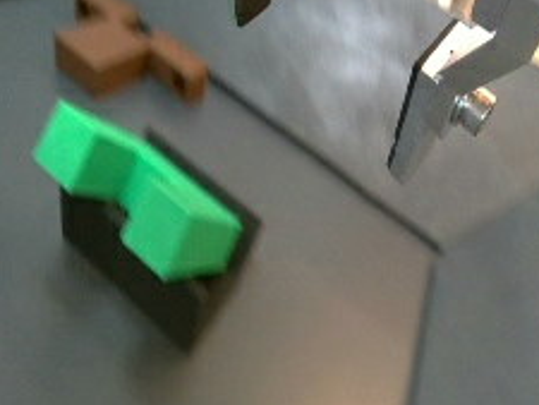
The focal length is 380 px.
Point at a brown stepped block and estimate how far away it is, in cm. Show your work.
Location: (104, 58)
Edge pixels: (101, 20), (101, 94)
Span in the image = 94 - 20 = 74 px
Real span: about 7.5 cm
Depth = focal length * real span / span in the image = 380 * 7.5 / 74 = 38.5 cm
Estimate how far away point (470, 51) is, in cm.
9.2
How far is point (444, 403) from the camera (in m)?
0.27
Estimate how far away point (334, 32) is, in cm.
46.4
